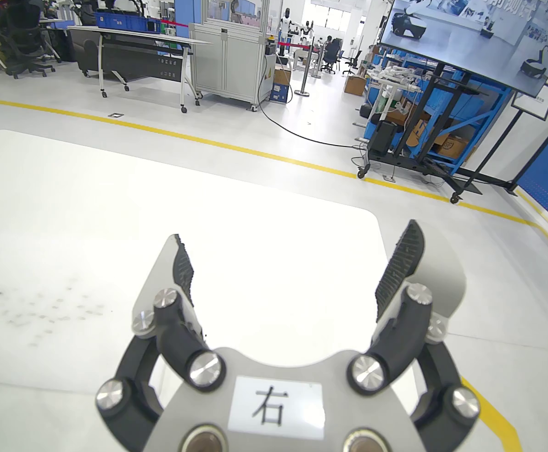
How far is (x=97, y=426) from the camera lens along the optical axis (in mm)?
189

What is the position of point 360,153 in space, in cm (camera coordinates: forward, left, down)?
(261.1, -108.2, -90.1)

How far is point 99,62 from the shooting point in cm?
243.2

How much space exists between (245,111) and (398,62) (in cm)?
369.2

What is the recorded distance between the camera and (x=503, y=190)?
2375mm

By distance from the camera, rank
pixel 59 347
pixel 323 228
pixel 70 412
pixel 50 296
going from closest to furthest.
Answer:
pixel 70 412
pixel 59 347
pixel 50 296
pixel 323 228

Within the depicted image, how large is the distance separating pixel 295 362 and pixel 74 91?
401.2 cm

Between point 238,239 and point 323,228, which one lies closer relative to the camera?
point 238,239

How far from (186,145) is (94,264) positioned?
2.04 m

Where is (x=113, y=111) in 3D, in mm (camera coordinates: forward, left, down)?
(2336, 1785, -1279)

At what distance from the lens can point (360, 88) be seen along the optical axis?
5995 mm

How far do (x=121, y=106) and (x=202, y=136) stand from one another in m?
1.17

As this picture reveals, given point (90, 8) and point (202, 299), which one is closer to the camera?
point (202, 299)

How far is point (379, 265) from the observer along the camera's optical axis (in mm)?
376

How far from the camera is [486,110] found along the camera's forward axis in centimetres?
201.3

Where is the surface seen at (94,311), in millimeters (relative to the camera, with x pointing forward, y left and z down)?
(258, 216, 104)

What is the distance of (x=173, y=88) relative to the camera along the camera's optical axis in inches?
128.44

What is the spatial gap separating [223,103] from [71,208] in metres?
3.41

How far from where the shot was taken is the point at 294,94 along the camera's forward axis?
4.46m

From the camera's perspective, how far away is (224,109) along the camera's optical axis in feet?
9.80

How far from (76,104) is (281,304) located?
341.3 centimetres

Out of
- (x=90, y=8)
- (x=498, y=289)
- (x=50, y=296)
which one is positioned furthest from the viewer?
(x=90, y=8)

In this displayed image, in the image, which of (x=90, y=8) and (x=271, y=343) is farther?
(x=90, y=8)
